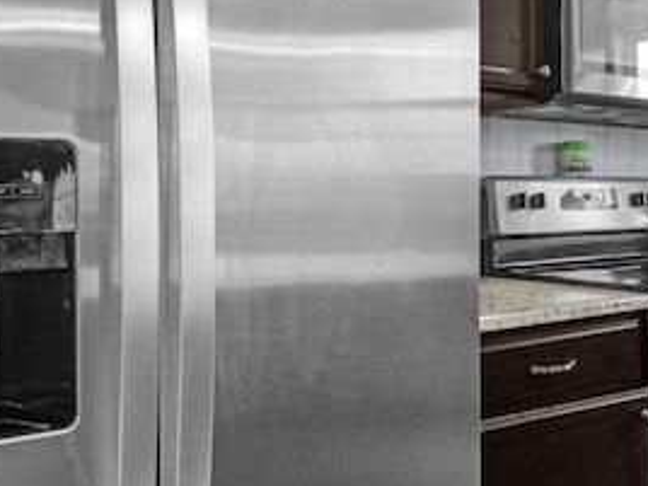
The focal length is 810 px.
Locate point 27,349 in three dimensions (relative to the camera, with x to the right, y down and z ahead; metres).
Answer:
(-0.36, 0.13, 1.09)

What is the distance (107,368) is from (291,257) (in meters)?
0.28

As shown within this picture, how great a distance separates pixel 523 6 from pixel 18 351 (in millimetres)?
1467

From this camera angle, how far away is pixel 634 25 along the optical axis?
2.12 m

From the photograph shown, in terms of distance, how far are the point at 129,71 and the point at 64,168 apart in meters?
0.14

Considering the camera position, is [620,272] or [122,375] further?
[620,272]

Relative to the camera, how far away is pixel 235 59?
113cm

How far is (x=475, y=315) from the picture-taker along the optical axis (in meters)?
1.40

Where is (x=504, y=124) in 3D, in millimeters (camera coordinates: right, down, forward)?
(559, -366, 2428)

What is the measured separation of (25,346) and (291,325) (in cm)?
34

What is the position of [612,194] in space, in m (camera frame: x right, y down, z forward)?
(0.92, -0.15, 2.45)

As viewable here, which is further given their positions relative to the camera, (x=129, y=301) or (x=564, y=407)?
(x=564, y=407)

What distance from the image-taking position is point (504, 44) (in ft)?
6.49

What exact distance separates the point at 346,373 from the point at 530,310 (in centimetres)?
51

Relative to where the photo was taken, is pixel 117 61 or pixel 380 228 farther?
pixel 380 228

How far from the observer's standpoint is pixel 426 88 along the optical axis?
1312 mm

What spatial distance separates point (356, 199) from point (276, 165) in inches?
5.7

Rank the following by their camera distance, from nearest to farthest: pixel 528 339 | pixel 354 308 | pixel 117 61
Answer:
pixel 117 61 → pixel 354 308 → pixel 528 339

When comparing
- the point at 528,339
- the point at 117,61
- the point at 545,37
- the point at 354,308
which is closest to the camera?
the point at 117,61

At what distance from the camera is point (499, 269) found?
2229 millimetres

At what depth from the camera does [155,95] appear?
1.06m

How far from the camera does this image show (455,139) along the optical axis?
1346mm

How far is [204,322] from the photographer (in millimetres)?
1082
